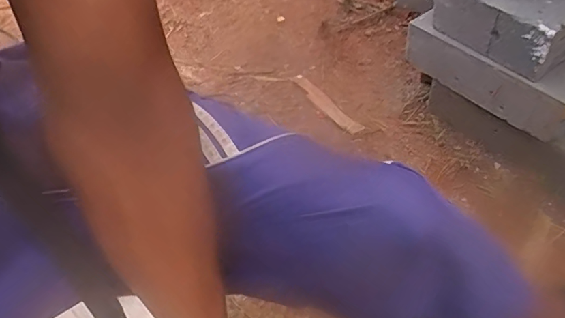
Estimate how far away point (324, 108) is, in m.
1.086
